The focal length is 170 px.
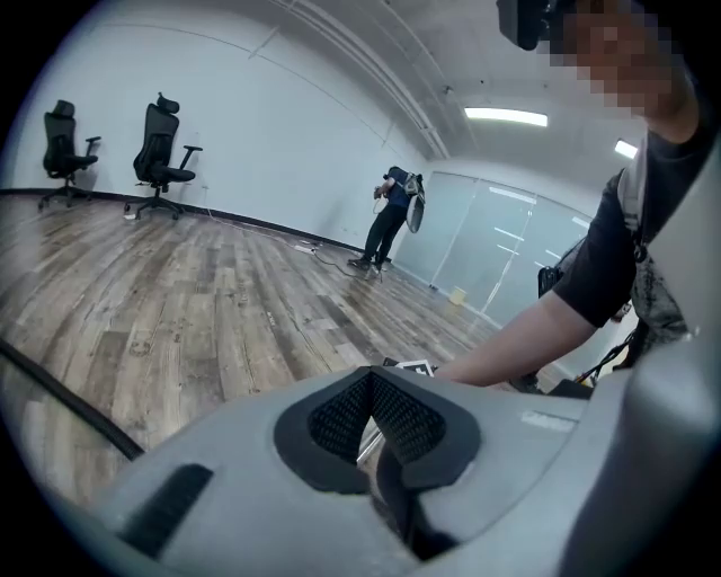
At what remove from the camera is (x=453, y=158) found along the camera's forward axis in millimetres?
2930

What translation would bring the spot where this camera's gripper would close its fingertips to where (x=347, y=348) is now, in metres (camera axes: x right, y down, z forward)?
(-0.085, 0.217, 0.569)

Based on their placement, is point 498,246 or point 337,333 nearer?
point 337,333

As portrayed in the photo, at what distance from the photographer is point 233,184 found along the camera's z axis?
5.296 feet

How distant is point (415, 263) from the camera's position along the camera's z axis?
335.7 cm

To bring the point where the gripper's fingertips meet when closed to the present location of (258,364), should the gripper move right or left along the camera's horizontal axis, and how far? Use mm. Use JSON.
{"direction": "left", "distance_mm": 331}

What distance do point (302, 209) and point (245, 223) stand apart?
2.832ft

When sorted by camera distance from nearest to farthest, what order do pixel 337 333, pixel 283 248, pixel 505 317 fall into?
1. pixel 337 333
2. pixel 283 248
3. pixel 505 317

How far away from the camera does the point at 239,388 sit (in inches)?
13.30

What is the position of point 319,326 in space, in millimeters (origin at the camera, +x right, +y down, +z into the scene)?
(-212, 192, 741)

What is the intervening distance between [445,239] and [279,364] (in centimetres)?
326.9

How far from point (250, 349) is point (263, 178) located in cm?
230.2

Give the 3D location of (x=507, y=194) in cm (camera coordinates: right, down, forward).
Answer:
(251.5, -159.9, 228.7)

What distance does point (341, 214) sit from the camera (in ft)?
9.327

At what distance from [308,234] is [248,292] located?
208.8 centimetres

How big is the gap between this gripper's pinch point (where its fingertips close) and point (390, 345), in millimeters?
764

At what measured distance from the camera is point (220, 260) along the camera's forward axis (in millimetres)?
862

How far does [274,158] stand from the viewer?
175.2 centimetres

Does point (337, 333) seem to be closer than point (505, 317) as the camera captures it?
Yes

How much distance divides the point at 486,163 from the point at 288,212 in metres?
3.748

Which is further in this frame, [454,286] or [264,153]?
[454,286]

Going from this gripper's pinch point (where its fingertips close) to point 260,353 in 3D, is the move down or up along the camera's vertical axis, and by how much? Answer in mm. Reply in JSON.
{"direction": "down", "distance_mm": 170}

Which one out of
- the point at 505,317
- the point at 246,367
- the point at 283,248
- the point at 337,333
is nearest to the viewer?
the point at 246,367

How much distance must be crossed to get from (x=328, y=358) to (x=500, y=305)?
9.460ft

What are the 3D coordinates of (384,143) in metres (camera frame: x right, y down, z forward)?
(0.336, -2.552, 2.555)

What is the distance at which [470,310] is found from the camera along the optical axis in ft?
8.410

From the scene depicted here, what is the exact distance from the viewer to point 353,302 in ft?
3.645
